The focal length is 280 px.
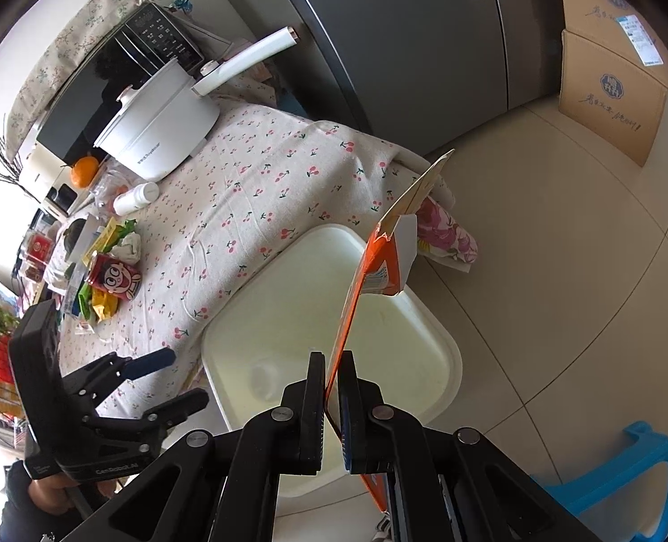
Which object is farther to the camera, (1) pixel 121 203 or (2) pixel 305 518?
(1) pixel 121 203

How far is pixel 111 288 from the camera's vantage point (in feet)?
0.98

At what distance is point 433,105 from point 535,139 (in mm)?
327

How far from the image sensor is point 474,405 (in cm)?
37.0

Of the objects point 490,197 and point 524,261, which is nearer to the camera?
point 524,261

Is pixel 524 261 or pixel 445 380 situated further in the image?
pixel 524 261

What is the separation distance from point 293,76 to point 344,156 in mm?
603

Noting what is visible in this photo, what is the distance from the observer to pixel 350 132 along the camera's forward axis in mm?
269

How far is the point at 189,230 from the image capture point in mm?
323

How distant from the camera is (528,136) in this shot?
0.53 m

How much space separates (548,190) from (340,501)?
0.77m

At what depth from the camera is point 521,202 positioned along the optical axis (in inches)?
18.72

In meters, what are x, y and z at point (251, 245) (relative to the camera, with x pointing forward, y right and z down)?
(0.254, -0.078, -0.025)

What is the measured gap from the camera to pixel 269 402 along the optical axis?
0.28 meters

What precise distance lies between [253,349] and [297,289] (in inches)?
3.47

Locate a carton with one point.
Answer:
(377,266)

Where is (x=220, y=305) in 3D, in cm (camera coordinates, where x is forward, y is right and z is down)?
(26.1, -11.5, 3.4)

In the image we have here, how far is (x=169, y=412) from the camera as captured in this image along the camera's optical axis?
0.15 meters
